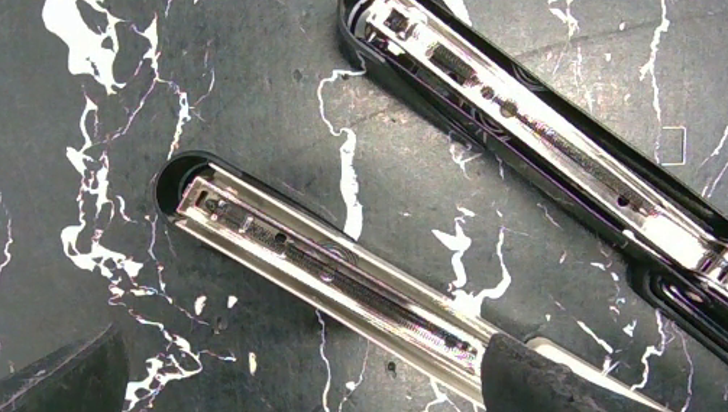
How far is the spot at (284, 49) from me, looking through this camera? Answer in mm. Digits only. 217
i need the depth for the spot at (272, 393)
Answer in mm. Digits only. 225
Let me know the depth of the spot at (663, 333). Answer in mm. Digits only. 229
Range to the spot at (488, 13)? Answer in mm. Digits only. 220
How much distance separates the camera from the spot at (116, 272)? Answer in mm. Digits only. 220
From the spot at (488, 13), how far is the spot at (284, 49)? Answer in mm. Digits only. 69
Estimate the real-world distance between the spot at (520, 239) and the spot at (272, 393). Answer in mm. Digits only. 105
